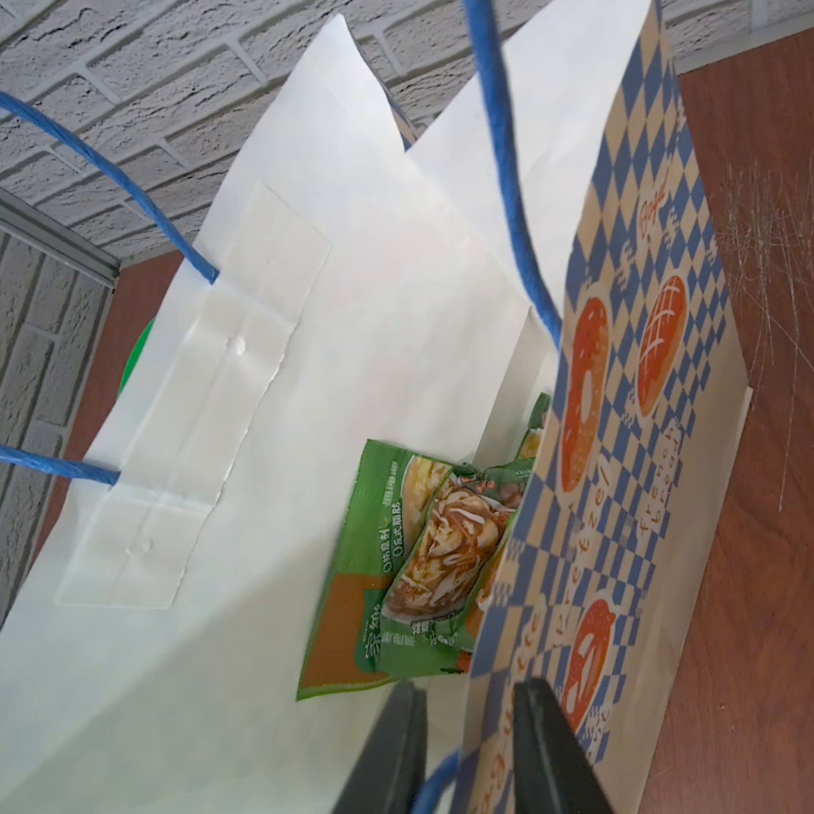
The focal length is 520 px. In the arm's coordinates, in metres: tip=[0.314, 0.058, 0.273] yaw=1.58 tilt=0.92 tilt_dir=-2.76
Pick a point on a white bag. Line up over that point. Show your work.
White bag: at (141, 745)
Going straight down, the gripper lands at: (633, 669)
Gap right in the image ≈ -0.166 m
Gap up in the image ≈ -0.023 m
Image right, in the arm's axes = (cos(yaw), sin(yaw)) = (cos(1.58), sin(1.58)) = (-0.009, 1.000)
Image up, in the arm's axes = (-sin(yaw), cos(yaw)) = (-1.000, -0.009)
Move = gap right · image right + gap up · image up = -0.166 · (-0.009, 1.000) + (-0.023) · (-1.000, -0.009) = (0.024, -0.166) m
New position = tip + move = (0.314, 0.058) + (0.024, -0.166) = (0.338, -0.108) m
Length of the move = √(0.024² + (-0.166)²) = 0.168 m
Lined up to begin with (within 0.02 m)? 0.168 ≥ 0.02, so no
